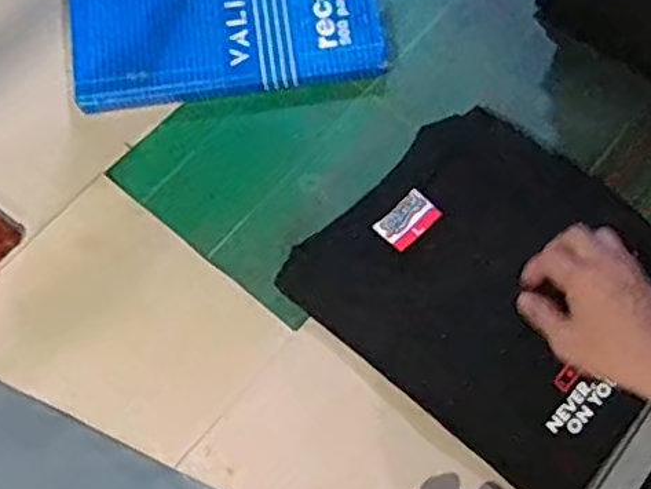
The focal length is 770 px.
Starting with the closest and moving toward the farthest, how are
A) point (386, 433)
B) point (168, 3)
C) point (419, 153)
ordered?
point (386, 433), point (419, 153), point (168, 3)

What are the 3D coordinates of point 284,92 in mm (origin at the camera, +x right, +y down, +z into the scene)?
(-36, -139, 717)

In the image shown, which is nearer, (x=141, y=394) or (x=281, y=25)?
(x=141, y=394)

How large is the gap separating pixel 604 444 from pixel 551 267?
0.486ft

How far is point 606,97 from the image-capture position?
26.95 inches

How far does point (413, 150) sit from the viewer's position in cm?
66.9

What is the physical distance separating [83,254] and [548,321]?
39.1 cm

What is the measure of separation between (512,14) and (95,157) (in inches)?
16.54

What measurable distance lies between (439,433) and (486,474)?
0.157 feet

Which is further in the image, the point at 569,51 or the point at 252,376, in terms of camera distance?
the point at 569,51

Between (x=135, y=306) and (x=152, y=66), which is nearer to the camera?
(x=135, y=306)

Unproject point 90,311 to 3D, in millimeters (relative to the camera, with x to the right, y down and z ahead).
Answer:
(-191, 56, 661)

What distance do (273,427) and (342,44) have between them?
0.352 metres

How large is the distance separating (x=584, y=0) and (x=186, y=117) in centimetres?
37.3

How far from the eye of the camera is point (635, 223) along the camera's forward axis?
0.614 metres

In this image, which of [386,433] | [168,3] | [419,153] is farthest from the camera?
[168,3]

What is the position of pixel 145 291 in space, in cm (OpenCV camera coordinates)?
(-14.8, 3.9, 66.5)

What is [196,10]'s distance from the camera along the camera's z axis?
29.27 inches

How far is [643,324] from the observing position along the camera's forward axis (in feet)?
1.654

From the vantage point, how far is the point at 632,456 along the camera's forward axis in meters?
0.581

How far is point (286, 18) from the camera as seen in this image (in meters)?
0.733

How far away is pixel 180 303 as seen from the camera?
2.162 ft

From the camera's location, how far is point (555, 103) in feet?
2.334
